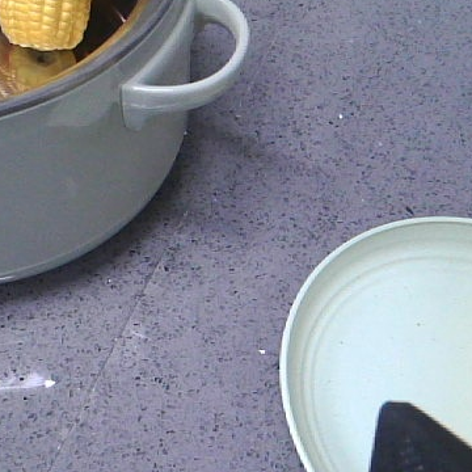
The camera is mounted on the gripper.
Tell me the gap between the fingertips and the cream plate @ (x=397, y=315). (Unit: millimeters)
~263 millimeters
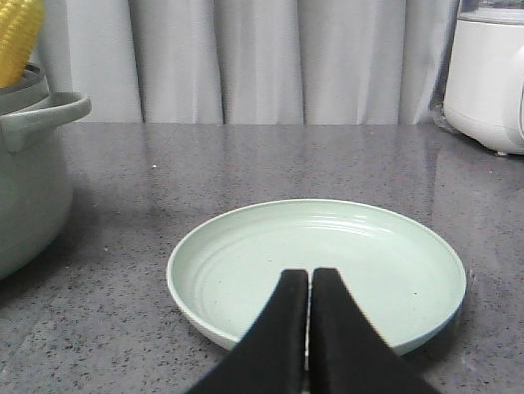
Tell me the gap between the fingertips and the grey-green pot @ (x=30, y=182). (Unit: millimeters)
~293 millimeters
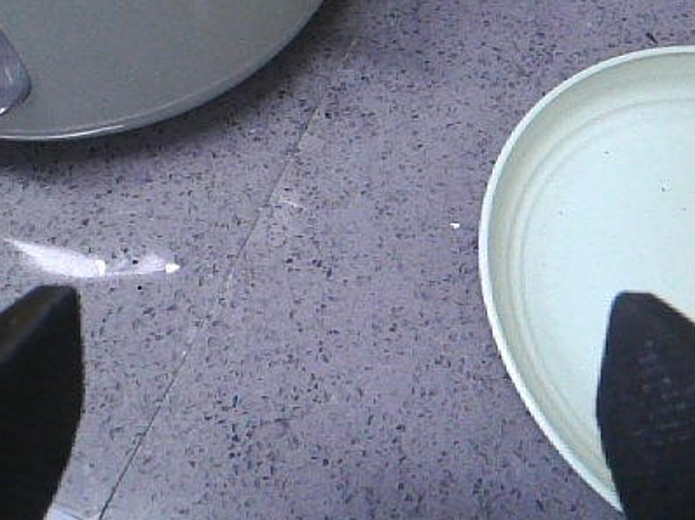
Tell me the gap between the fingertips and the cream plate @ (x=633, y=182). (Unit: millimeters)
~259 millimeters
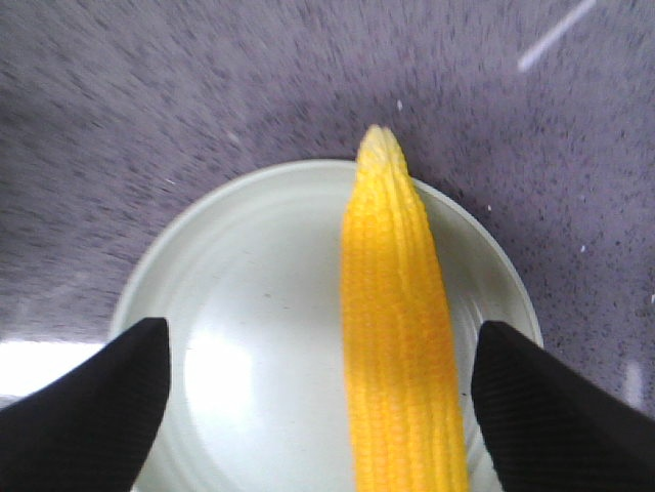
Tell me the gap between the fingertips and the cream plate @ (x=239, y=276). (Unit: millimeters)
~136 millimeters
